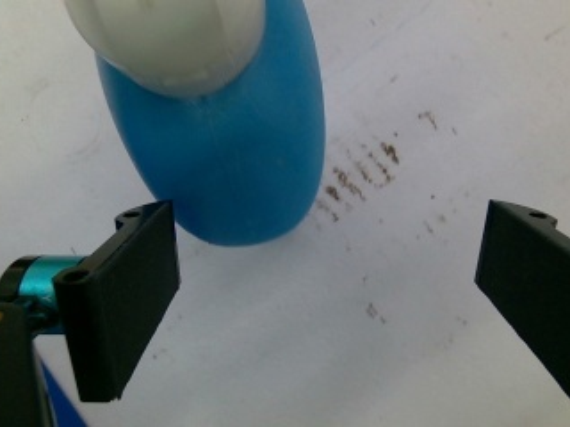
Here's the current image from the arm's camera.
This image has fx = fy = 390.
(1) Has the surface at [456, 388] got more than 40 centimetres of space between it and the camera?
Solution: No.
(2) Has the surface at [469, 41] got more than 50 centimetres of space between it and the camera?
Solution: No.
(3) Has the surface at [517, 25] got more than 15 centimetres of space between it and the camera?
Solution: Yes.
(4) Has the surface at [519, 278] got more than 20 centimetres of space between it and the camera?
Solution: No.
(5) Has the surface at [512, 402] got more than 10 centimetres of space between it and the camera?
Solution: Yes.
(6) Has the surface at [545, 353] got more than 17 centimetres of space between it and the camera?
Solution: No.
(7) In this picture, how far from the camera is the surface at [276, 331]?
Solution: 25.1 centimetres.
